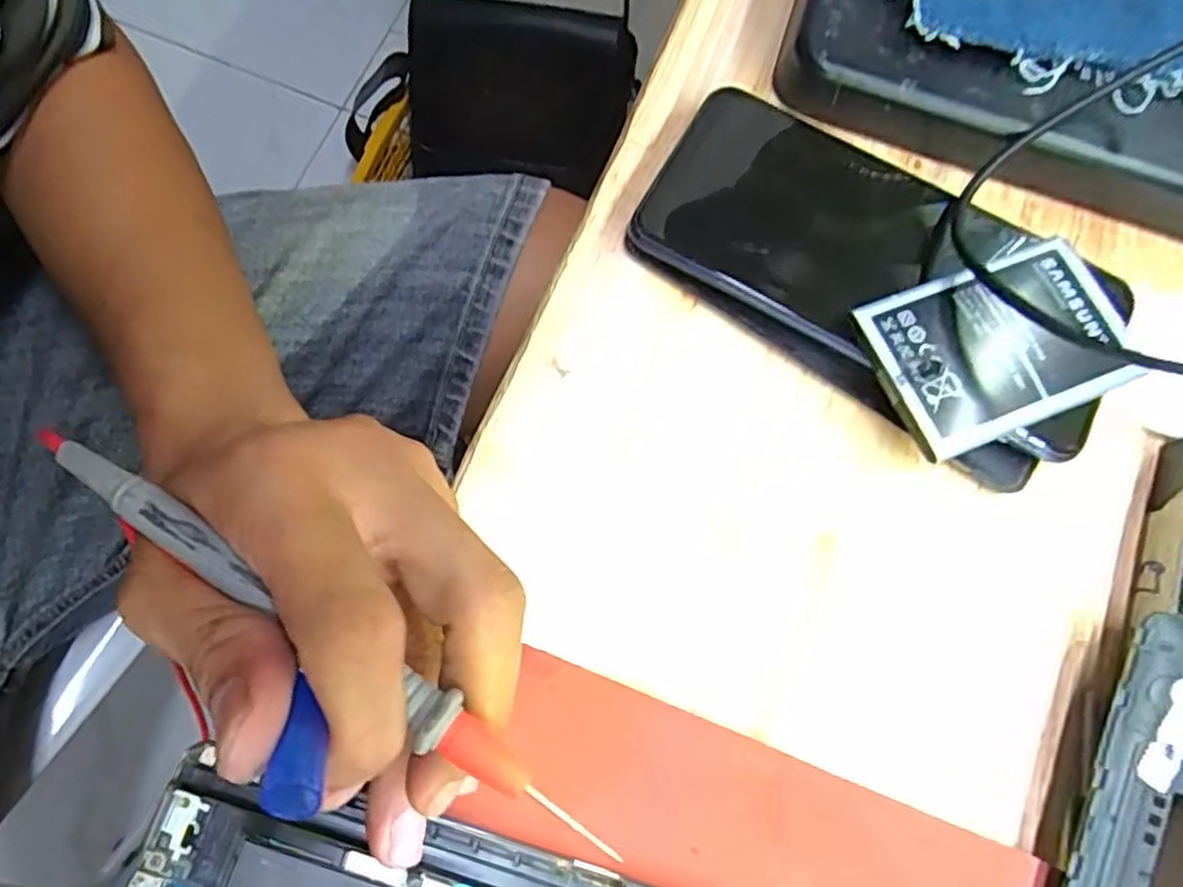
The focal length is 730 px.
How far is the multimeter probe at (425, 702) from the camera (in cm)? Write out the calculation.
Edge pixels: (52, 431), (615, 861)
Actual size ≈ 14.9 cm
Size in pixels = √((615 - 52)² + (861 - 431)²) = 708 px
Depth = focal length × actual size / size in pixels = 730 × 14.9 / 708 = 15.4 cm
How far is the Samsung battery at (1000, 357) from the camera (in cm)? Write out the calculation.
Edge pixels: (885, 394), (1114, 306)
Actual size ≈ 7.6 cm
Size in pixels = √((1114 - 885)² + (394 - 306)²) = 245 px
Depth = focal length × actual size / size in pixels = 730 × 7.6 / 245 = 22.6 cm
